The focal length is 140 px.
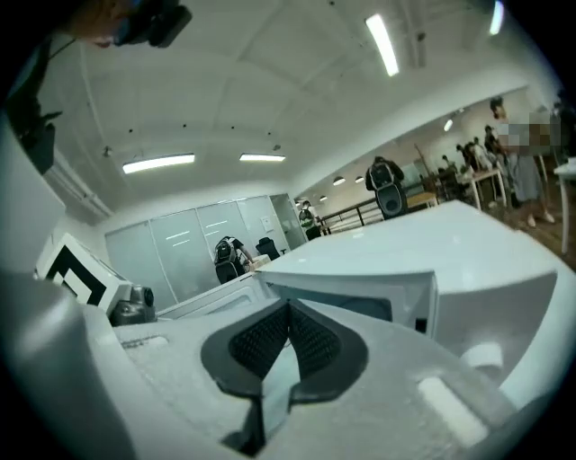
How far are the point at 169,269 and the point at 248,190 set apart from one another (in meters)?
2.881

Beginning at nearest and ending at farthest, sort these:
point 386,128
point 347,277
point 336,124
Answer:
1. point 347,277
2. point 386,128
3. point 336,124

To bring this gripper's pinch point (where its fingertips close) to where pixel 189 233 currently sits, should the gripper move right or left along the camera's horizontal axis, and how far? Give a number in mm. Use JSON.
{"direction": "left", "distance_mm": 2234}

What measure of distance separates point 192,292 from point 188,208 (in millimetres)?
1892

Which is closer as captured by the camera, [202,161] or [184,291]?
[184,291]

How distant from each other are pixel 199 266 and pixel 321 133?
4751 mm

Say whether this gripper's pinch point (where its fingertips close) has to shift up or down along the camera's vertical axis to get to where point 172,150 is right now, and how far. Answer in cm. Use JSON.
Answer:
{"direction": "up", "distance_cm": 180.1}

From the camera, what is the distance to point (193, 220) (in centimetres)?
276.3

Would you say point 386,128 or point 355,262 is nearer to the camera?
point 355,262

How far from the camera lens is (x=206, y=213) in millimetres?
2991

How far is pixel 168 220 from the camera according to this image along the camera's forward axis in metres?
2.408

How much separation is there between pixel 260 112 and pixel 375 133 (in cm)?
272.8

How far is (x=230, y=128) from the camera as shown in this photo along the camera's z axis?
2497mm

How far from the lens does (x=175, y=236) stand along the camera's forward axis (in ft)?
8.029

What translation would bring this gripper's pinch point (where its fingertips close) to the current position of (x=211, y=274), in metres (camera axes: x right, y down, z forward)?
(-1.757, 0.940, 2.691)

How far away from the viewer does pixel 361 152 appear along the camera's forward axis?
2933mm

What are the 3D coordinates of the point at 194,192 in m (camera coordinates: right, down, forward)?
(-2.301, -0.946, 2.874)

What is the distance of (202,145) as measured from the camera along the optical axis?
8.039ft

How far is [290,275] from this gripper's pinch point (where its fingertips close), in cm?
12.0

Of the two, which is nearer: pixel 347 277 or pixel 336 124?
pixel 347 277

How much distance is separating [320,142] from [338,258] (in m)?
4.352

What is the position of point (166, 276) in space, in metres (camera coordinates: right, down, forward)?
(-2.520, 0.932, 2.173)

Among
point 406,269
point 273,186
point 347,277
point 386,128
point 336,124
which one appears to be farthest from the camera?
point 273,186

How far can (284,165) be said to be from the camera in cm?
474.2

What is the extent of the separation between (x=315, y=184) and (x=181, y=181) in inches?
149.32

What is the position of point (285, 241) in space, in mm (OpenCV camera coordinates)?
(-104, 326, 4384)

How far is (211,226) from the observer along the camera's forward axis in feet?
9.874
